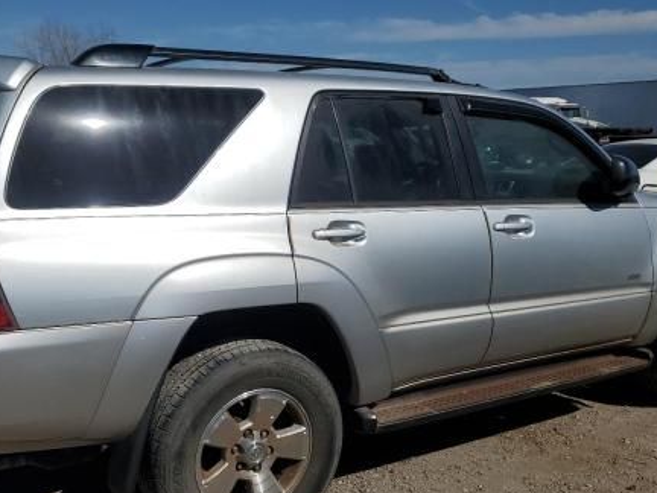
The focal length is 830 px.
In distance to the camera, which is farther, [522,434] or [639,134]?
[639,134]

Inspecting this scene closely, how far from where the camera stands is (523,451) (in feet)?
14.5

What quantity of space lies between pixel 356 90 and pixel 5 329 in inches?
72.3

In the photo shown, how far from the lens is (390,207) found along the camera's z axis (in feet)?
11.9

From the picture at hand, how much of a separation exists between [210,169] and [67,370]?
36.5 inches

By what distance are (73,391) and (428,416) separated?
157 cm

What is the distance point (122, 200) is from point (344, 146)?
1.07 metres

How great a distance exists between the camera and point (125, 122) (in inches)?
122

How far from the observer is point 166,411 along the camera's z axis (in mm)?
3018

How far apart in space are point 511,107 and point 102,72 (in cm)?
212

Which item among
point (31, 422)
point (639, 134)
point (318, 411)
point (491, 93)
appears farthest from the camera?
point (639, 134)

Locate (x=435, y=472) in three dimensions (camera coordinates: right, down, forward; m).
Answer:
(0.54, 1.13, 4.13)

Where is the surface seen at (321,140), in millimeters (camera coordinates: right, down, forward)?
(-30, -446, 3560)

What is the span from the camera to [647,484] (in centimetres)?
399

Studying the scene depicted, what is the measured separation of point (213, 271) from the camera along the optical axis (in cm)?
306

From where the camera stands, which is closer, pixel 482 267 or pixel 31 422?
pixel 31 422

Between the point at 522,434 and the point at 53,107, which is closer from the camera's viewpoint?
the point at 53,107

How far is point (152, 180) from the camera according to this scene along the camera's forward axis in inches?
121

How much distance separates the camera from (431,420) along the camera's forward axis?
145 inches

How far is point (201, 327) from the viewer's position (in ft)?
10.6

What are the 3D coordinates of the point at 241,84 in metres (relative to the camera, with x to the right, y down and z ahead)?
(-0.35, -0.65, 3.41)

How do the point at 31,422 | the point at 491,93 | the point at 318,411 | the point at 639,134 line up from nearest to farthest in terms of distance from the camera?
1. the point at 31,422
2. the point at 318,411
3. the point at 491,93
4. the point at 639,134

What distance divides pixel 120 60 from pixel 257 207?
0.80 metres
